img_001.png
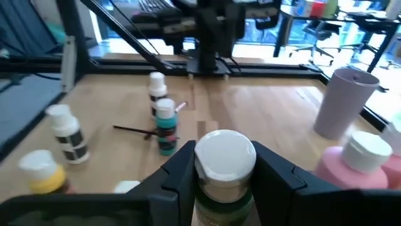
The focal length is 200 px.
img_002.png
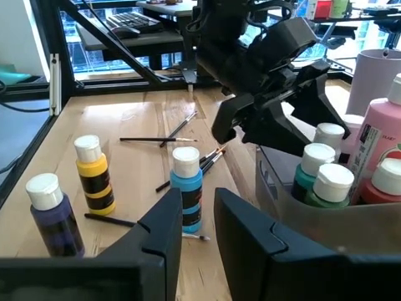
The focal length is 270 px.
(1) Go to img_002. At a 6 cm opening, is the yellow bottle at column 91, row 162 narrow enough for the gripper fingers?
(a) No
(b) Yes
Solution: (b)
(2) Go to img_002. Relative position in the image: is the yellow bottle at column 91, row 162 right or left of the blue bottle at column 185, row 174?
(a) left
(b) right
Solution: (a)
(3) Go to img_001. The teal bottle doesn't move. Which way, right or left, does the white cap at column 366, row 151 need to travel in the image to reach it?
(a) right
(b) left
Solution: (b)
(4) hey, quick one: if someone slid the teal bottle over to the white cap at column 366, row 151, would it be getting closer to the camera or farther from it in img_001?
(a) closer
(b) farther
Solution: (a)
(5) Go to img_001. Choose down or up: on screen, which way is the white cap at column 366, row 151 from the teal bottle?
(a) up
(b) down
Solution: (b)
